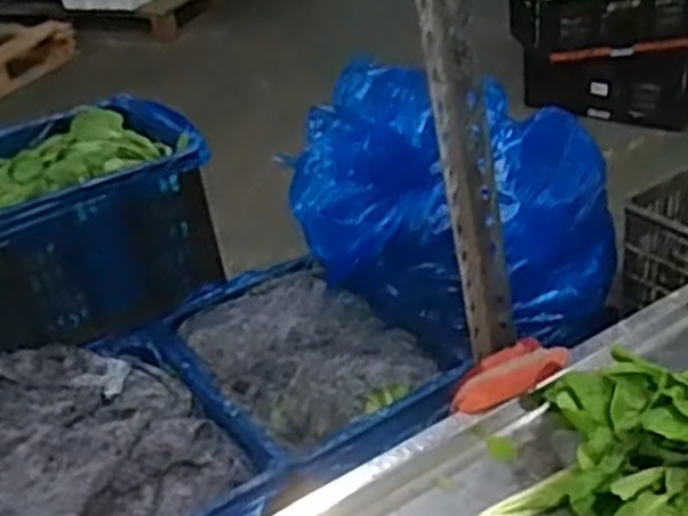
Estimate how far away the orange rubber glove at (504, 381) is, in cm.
74.6
